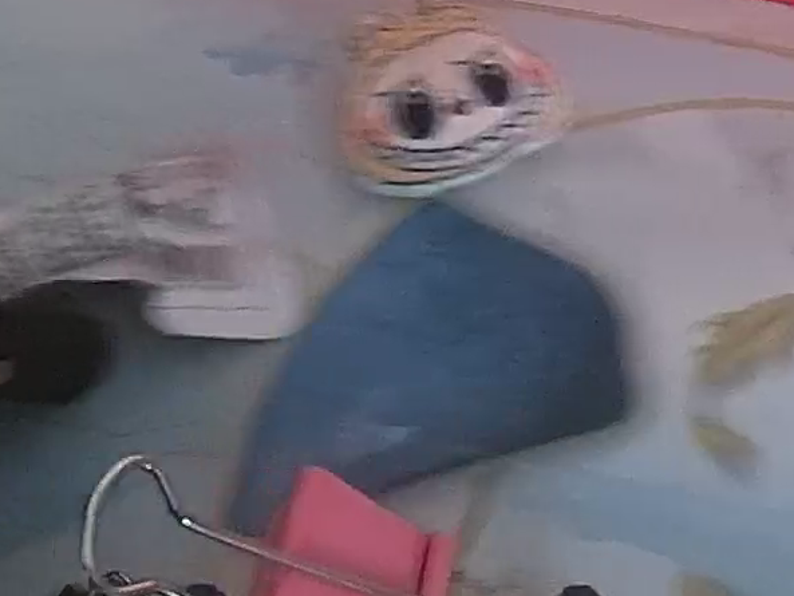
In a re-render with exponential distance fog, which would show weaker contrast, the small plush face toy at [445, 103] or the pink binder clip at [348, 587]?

The small plush face toy

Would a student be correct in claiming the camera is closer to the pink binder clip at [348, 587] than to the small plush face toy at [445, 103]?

Yes

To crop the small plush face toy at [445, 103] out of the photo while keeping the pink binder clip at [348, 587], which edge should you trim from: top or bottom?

Top

